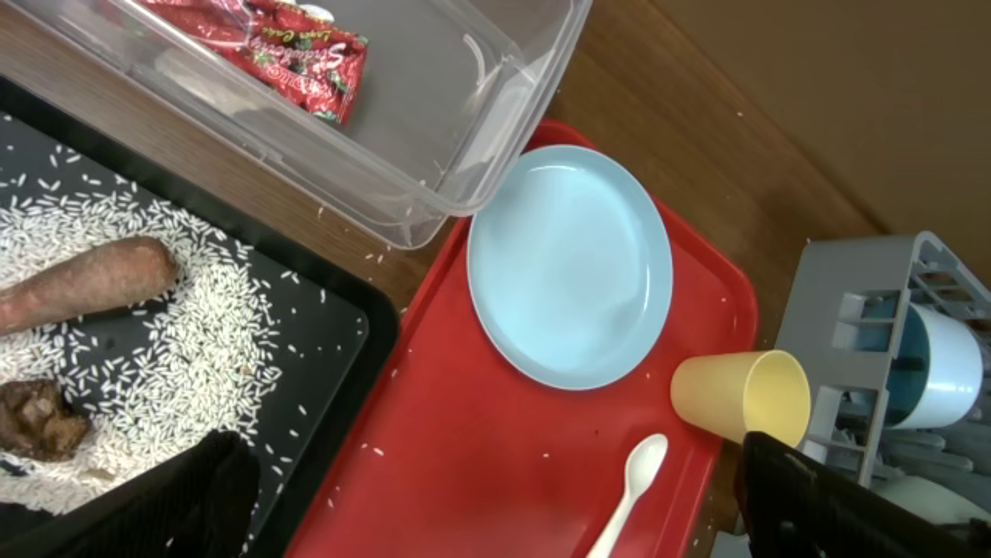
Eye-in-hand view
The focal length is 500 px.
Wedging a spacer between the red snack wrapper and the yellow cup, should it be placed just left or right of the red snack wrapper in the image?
right
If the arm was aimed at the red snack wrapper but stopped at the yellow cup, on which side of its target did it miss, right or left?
right
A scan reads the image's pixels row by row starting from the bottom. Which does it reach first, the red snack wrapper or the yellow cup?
the yellow cup
